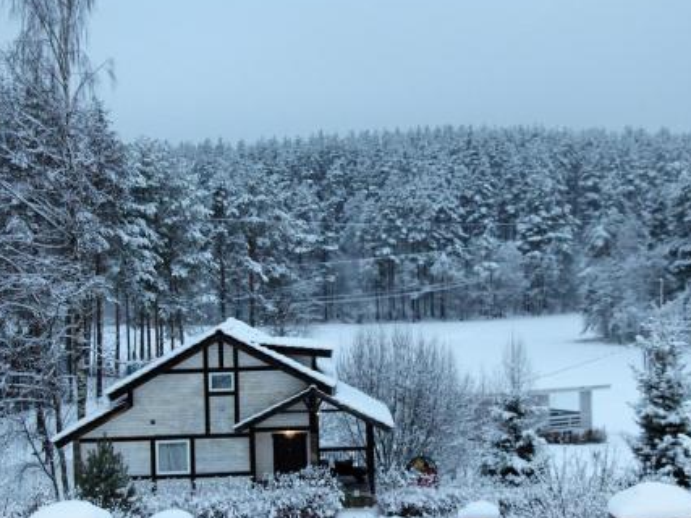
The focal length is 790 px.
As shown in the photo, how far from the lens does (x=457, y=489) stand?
1947cm

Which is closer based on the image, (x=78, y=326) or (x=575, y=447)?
(x=78, y=326)

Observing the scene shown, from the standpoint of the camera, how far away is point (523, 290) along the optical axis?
61783 mm

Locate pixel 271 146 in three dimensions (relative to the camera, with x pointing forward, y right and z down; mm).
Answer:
(74489, -6986, -10540)

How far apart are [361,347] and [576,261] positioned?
41.9 meters

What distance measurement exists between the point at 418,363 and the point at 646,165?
52.0 meters

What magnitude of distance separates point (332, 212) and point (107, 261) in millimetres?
38467

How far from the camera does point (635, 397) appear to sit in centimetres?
3931

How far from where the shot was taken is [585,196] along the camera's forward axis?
6932 centimetres

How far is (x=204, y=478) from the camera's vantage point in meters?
21.2

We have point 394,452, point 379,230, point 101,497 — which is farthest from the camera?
point 379,230

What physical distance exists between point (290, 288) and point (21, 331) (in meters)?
25.1

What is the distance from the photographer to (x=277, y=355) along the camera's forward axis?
21560 mm

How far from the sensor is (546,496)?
10.4 metres

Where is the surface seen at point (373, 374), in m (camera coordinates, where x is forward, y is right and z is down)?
(25.72, 0.90, 3.78)

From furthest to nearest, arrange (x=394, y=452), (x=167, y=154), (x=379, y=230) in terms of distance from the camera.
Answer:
(x=379, y=230) > (x=167, y=154) > (x=394, y=452)

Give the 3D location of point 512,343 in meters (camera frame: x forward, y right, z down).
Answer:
(28.22, 5.96, 3.04)

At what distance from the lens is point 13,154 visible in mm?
16698

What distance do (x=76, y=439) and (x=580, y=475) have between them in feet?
44.1

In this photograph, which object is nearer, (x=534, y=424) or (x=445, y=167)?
(x=534, y=424)

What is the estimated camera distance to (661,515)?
13.1 ft

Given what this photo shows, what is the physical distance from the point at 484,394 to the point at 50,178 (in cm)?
1668
